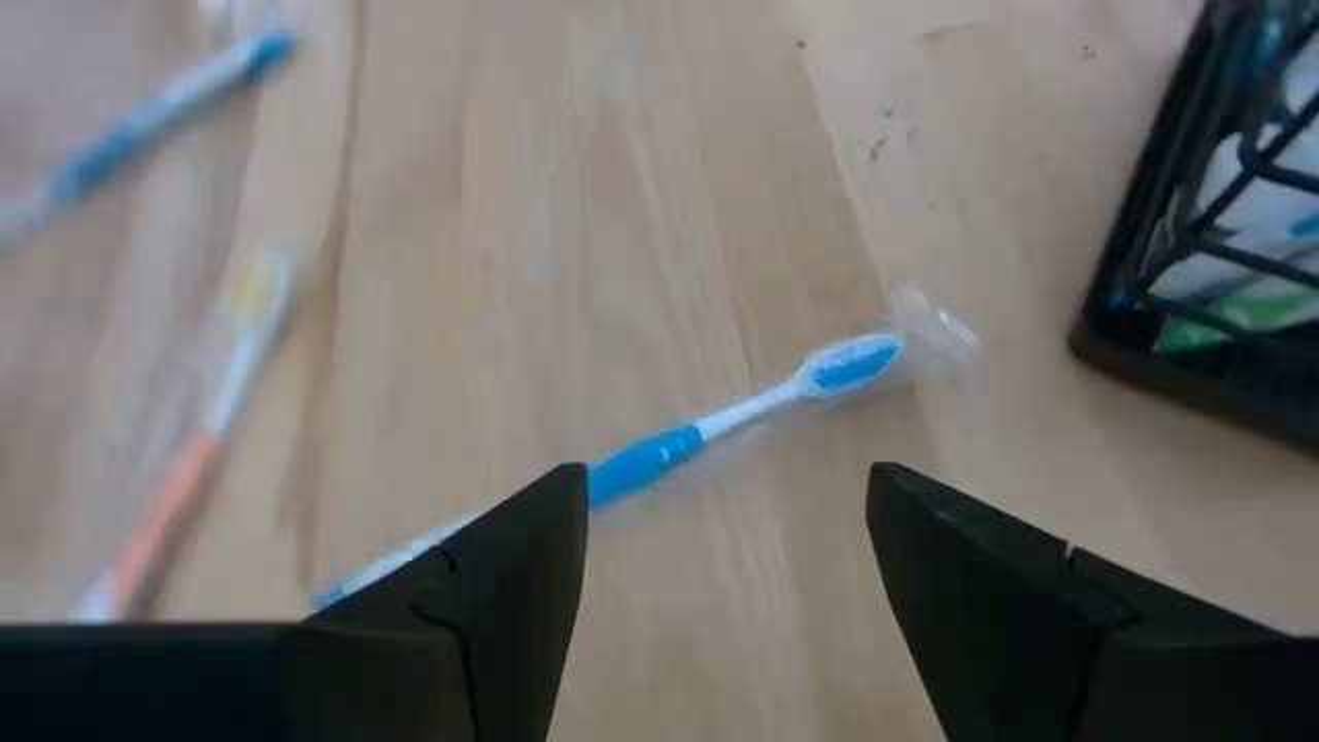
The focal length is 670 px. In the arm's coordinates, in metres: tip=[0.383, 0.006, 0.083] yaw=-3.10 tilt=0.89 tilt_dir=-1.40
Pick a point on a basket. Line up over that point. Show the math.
Basket: at (1216, 227)
Where the gripper would land: (749, 592)
Error right in the image ≈ 0.109 m
Error up in the image ≈ 0.061 m
Image right, in the arm's axes = (cos(yaw), sin(yaw)) = (cos(-3.10), sin(-3.10)) = (-0.999, -0.042)
Image up, in the arm's axes = (-sin(yaw), cos(yaw)) = (0.042, -0.999)
Move = error right * image right + error up * image up = 0.109 * (-0.999, -0.042) + 0.061 * (0.042, -0.999) = (-0.106, -0.066) m
Target = tip + move = (0.383, 0.006) + (-0.106, -0.066) = (0.277, -0.060) m
Length of the move = sqrt((-0.106)^2 + (-0.066)^2) = 0.125 m
Lined up already (within 0.02 m)? 0.125 >= 0.02, so no
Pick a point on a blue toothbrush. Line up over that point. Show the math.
Blue toothbrush: at (709, 429)
Where the gripper would land: (749, 592)
Error right in the image ≈ -0.008 m
Error up in the image ≈ 0.046 m
Image right, in the arm's axes = (cos(yaw), sin(yaw)) = (cos(-3.10), sin(-3.10)) = (-0.999, -0.042)
Image up, in the arm's axes = (-sin(yaw), cos(yaw)) = (0.042, -0.999)
Move = error right * image right + error up * image up = -0.008 * (-0.999, -0.042) + 0.046 * (0.042, -0.999) = (0.010, -0.046) m
Target = tip + move = (0.383, 0.006) + (0.010, -0.046) = (0.393, -0.040) m
Length of the move = sqrt(0.010^2 + (-0.046)^2) = 0.047 m
Lined up already (within 0.02 m)? 0.047 >= 0.02, so no
